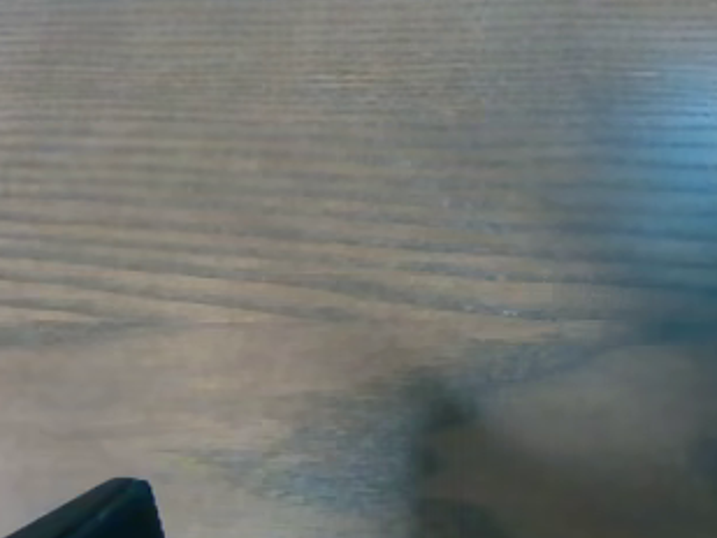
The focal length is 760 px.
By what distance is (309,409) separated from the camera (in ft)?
0.640

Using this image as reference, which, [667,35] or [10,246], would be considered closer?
[667,35]

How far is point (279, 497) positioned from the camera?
0.617 feet

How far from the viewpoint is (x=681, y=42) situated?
0.691 ft

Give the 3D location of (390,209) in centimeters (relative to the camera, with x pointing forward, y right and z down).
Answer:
(21.3, 1.0, -1.7)

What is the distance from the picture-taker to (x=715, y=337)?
17.4 centimetres

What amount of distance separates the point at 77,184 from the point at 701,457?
0.636 feet

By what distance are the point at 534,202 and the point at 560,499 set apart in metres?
0.078

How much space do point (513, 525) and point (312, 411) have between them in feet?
0.188

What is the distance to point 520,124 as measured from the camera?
21.3cm

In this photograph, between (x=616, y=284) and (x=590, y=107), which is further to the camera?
(x=590, y=107)

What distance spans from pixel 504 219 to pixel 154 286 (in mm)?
99

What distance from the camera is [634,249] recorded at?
18.9 centimetres

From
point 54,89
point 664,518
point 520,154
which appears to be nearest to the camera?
point 664,518

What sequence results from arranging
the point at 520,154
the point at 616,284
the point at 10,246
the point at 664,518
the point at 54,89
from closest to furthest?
the point at 664,518
the point at 616,284
the point at 520,154
the point at 10,246
the point at 54,89

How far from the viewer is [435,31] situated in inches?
9.25

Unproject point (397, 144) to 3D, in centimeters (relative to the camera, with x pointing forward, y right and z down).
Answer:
(22.1, 1.2, -3.6)

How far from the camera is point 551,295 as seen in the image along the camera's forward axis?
0.190m

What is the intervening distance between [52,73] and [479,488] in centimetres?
19.6

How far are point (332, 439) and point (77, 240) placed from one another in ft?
0.330

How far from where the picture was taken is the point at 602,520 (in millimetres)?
166

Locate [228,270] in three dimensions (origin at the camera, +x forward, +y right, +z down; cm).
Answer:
(21.8, -3.5, 0.0)

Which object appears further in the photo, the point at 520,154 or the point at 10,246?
the point at 10,246
